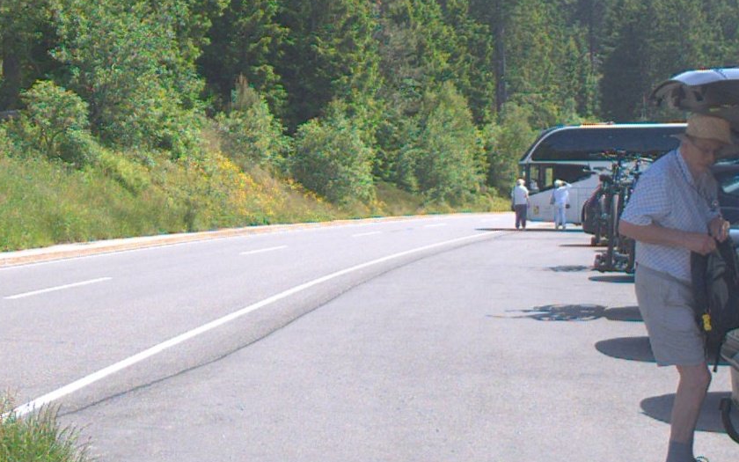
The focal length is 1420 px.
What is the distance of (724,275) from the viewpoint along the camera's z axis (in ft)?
22.2

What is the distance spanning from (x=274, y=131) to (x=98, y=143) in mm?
23455

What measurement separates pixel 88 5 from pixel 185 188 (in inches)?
285

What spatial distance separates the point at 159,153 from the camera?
51910 millimetres

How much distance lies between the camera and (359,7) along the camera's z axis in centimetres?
7836

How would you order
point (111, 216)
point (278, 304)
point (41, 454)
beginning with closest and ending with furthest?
point (41, 454), point (278, 304), point (111, 216)

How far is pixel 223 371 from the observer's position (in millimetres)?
10695

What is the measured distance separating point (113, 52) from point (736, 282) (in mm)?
41990

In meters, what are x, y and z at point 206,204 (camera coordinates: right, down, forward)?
(-5.85, -0.91, 50.60)

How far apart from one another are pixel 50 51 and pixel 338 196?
25.7 m

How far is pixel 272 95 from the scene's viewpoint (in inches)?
2890

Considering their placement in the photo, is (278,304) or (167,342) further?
(278,304)

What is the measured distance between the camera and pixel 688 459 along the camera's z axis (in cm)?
704

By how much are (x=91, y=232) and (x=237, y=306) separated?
23.0m

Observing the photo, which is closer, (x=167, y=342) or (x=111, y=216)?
(x=167, y=342)

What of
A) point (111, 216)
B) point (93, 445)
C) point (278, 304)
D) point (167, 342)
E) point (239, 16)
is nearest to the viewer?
point (93, 445)

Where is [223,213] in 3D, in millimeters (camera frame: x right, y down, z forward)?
(-5235, -590, 50777)

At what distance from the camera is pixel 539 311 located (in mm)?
15609

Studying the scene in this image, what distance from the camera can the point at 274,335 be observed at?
13.2 meters

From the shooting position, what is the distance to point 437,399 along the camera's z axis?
9616mm

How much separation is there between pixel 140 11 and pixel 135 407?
40.5 meters

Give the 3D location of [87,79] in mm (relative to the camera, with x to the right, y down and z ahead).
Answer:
(-9371, -4779, 46470)

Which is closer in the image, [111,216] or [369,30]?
[111,216]
